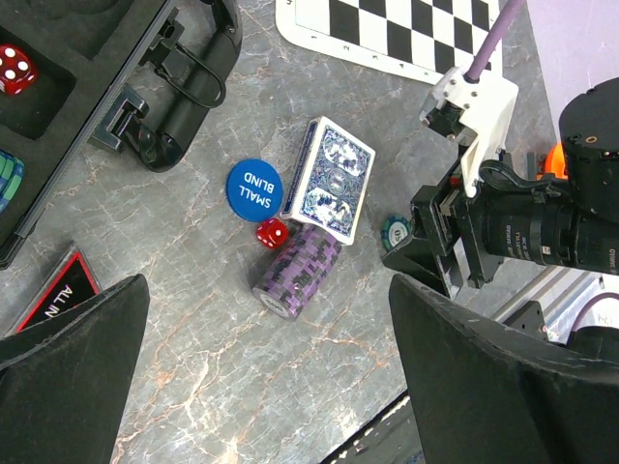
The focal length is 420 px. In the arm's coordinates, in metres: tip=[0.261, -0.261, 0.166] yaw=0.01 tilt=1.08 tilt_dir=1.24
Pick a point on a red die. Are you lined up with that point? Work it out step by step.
Red die: pixel (9, 68)
Spot straight below the gripper: (148, 280)
Error right in the image: about -0.084 m
Error up in the image: about 0.104 m
Image right, in the arm's axes = (cos(yaw), sin(yaw)) = (cos(0.01), sin(0.01)) = (1.000, 0.010)
Image up, in the arm's axes = (-sin(yaw), cos(yaw)) = (-0.010, 1.000)
Move = error right * image right + error up * image up = -0.084 * (1.000, 0.010) + 0.104 * (-0.010, 1.000) = (-0.085, 0.103) m
New position = tip + move = (0.261, -0.261) + (-0.085, 0.103) = (0.176, -0.158) m
Length of the move = sqrt((-0.085)^2 + 0.103^2) = 0.134 m
Lined up (within 0.02 m)? 0.134 >= 0.02, so no
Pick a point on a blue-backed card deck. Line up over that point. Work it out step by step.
Blue-backed card deck: pixel (328, 188)
Spot straight below the gripper: (148, 280)
Error right in the image: about 0.139 m
Error up in the image: about 0.073 m
Image right, in the arm's axes = (cos(yaw), sin(yaw)) = (cos(0.01), sin(0.01)) = (1.000, 0.010)
Image up, in the arm's axes = (-sin(yaw), cos(yaw)) = (-0.010, 1.000)
Move = error right * image right + error up * image up = 0.139 * (1.000, 0.010) + 0.073 * (-0.010, 1.000) = (0.138, 0.074) m
New position = tip + move = (0.261, -0.261) + (0.138, 0.074) = (0.399, -0.187) m
Length of the move = sqrt(0.138^2 + 0.074^2) = 0.157 m
Already lined up (within 0.02 m)? 0.157 >= 0.02, so no
